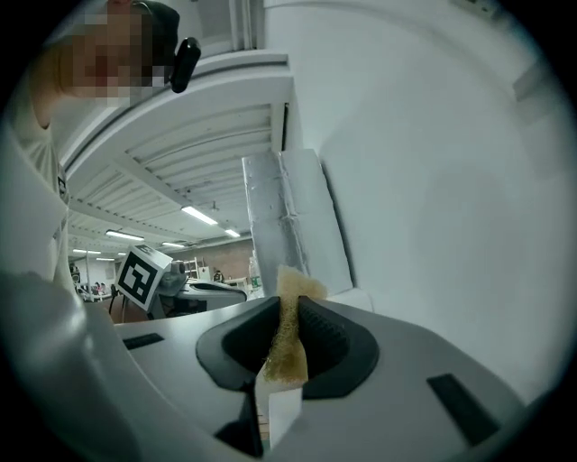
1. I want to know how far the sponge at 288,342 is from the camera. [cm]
9.2
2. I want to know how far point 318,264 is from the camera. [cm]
50.8
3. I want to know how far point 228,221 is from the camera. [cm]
396.8
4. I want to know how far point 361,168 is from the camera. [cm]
37.5
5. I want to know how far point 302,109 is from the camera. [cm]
69.3
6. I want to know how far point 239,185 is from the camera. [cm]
237.0
